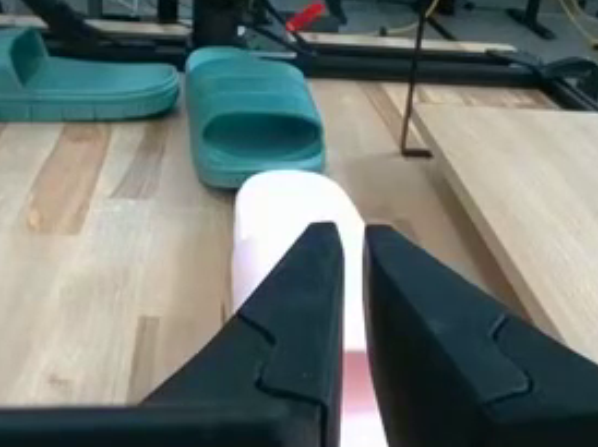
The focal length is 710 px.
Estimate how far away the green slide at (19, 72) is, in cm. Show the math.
Real span ≈ 8.2 cm
Endpoints: (19, 29), (19, 121)
Apparent span = 121 - 29 = 92 px
Distance = focal length · real span / apparent span = 710 · 8.2 / 92 = 63.3 cm
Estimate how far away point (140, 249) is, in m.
0.434
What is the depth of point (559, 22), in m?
4.650
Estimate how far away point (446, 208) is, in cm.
51.4
